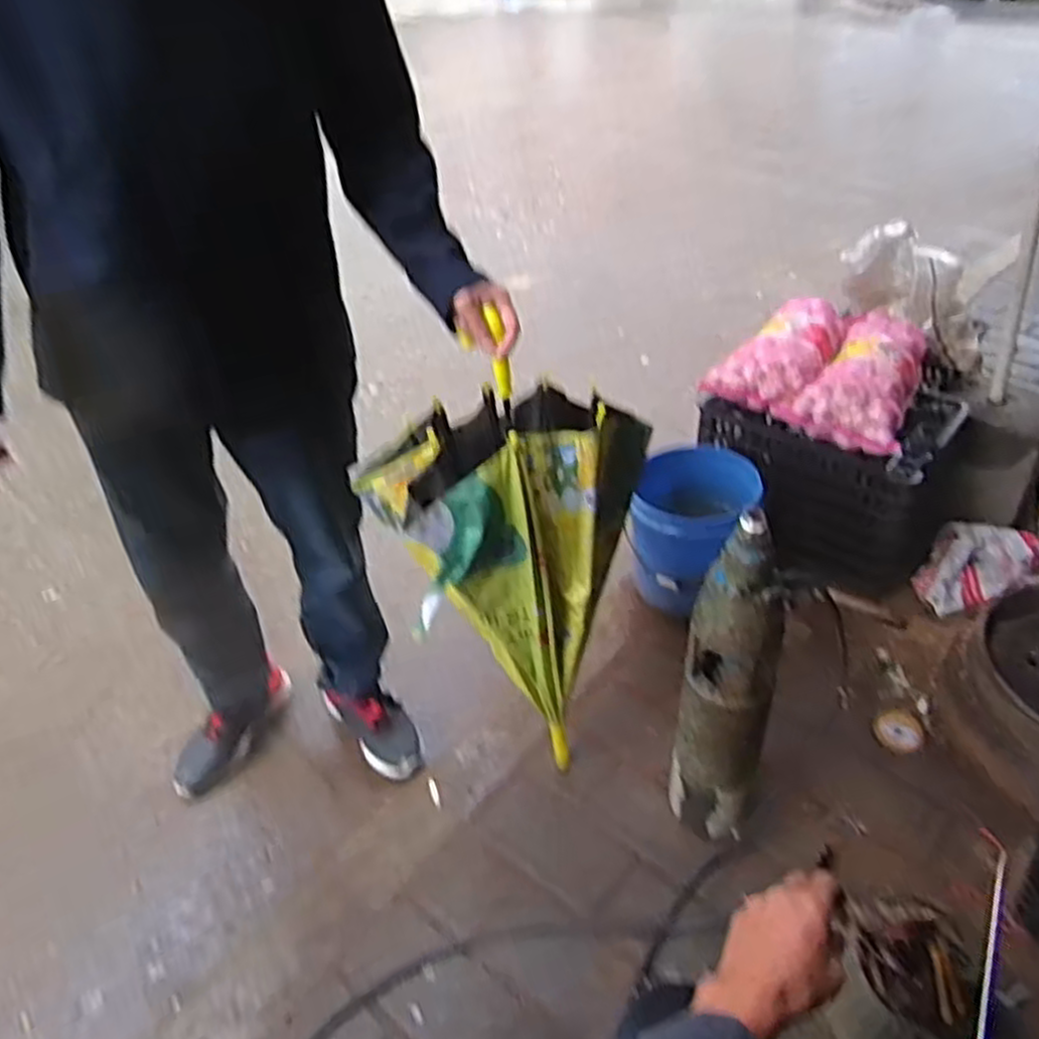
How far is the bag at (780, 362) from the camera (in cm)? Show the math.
Opposite edges: (727, 401), (834, 305)
Actual size ≈ 31.2 cm
Size in pixels = √((834 - 727)² + (401 - 305)²) = 144 px
Focal length ≈ 790 px
Depth = focal length × actual size / size in pixels = 790 × 31.2 / 144 = 171.2 cm
